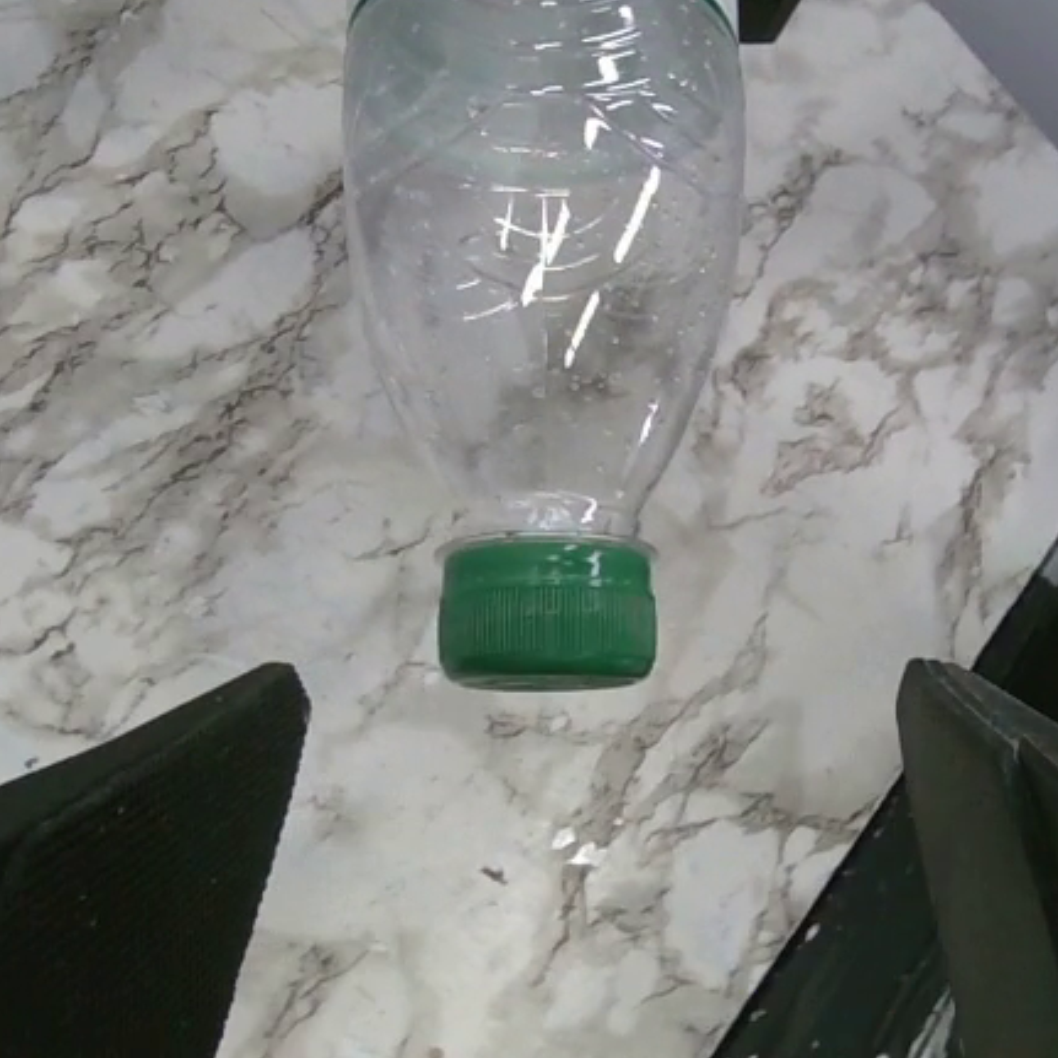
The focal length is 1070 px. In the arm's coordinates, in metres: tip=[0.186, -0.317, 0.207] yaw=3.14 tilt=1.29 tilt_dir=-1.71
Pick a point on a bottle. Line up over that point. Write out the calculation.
Bottle: at (543, 65)
Spot straight below the gripper: (594, 685)
Offset right in the image ≈ -0.019 m
Offset up in the image ≈ 0.084 m
Image right, in the arm's axes = (cos(yaw), sin(yaw)) = (cos(3.14), sin(3.14)) = (-1.000, 0.002)
Image up, in the arm's axes = (-sin(yaw), cos(yaw)) = (-0.002, -1.000)
Move = offset right × image right + offset up × image up = -0.019 × (-1.000, 0.002) + 0.084 × (-0.002, -1.000) = (0.019, -0.084) m
Goal = tip + move = (0.186, -0.317) + (0.019, -0.084) = (0.205, -0.401) m
Length of the move = √(0.019² + (-0.084)²) = 0.086 m
Lined up already (within 0.02 m)? 0.086 ≥ 0.02, so no
